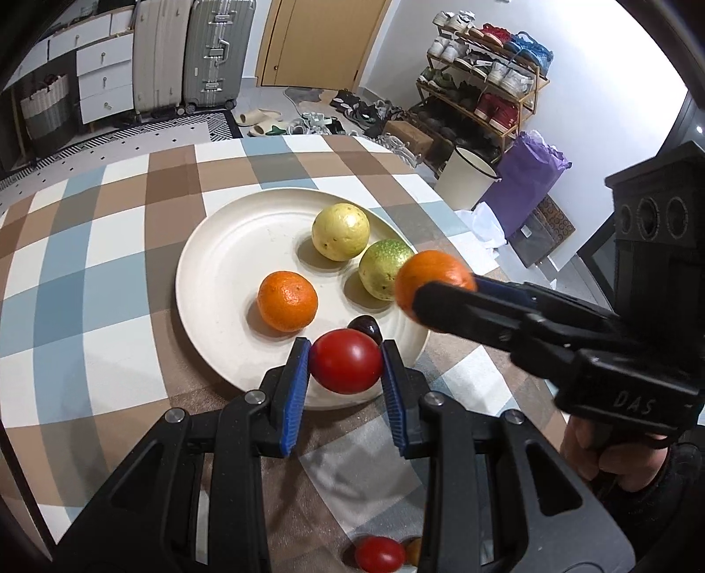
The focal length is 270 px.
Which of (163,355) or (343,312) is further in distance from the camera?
(343,312)

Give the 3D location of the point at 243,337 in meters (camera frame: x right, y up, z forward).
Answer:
(-0.070, -0.042, 0.174)

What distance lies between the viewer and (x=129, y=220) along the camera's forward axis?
19.9 cm

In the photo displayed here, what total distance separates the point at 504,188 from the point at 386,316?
1.210m

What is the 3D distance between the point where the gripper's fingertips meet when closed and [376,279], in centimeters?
7.9

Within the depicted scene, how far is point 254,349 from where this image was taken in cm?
17.2

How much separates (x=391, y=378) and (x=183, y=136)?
140.9 cm

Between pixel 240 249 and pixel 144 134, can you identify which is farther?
pixel 144 134

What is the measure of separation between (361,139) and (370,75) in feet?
7.210

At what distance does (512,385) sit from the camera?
21.8 centimetres

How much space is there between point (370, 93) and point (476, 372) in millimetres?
2455

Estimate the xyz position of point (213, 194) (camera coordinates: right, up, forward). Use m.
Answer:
(-0.137, 0.086, 0.250)

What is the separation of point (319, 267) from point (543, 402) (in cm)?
28.1

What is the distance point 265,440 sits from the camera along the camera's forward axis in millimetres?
66

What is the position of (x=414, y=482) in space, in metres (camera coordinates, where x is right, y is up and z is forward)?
(0.049, -0.145, 0.146)

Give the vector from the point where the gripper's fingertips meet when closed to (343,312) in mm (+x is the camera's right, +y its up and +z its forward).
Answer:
(-1, 7, 81)

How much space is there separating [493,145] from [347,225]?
4.758 ft

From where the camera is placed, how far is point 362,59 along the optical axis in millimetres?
1801

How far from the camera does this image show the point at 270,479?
5.02 inches

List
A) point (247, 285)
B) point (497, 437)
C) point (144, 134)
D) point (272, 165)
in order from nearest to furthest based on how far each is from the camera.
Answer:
point (497, 437)
point (247, 285)
point (272, 165)
point (144, 134)

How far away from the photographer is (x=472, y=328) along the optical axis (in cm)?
9.5

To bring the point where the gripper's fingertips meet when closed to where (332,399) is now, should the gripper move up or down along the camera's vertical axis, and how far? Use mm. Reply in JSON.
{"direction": "down", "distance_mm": 39}

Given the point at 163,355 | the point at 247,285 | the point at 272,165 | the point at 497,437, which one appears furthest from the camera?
the point at 272,165

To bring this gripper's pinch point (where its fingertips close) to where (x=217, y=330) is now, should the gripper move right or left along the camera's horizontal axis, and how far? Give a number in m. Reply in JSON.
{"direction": "left", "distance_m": 0.085}

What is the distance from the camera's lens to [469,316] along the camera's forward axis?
0.313 feet

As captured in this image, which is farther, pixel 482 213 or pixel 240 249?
pixel 482 213

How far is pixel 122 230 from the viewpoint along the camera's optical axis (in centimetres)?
19.1
